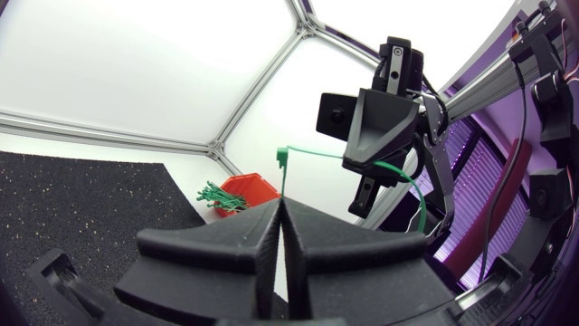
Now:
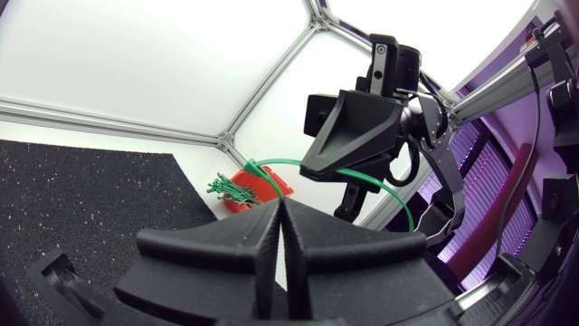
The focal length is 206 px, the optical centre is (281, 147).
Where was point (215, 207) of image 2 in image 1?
[206, 215]
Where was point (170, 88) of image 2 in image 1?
[159, 98]
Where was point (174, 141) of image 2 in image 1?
[164, 151]
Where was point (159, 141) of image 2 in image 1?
[150, 151]
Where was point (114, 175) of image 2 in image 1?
[106, 185]
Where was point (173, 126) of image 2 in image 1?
[163, 135]
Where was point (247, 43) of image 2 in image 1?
[234, 51]
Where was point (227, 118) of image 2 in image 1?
[217, 126]
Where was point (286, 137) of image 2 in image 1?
[275, 143]
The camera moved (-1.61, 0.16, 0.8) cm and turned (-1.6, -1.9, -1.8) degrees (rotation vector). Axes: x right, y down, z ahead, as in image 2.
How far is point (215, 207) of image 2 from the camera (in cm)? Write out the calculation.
In image 1: (206, 215)
Lens distortion: too large to triangulate
Depth: about 54.9 cm
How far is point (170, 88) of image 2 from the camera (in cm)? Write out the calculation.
In image 1: (159, 98)
Lens distortion: too large to triangulate
Depth: about 57.1 cm
